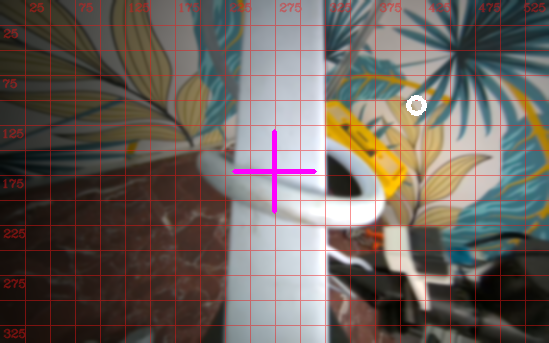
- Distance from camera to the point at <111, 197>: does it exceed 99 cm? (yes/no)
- No
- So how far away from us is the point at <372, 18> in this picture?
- 61.5 cm
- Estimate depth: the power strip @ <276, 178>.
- 5.5 cm
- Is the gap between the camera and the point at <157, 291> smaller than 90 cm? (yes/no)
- Yes
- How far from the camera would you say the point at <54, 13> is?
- 25.7 cm
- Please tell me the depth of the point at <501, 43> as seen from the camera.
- 45.0 cm
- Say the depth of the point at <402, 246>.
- 17.3 cm
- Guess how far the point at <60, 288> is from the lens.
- 30.5 cm
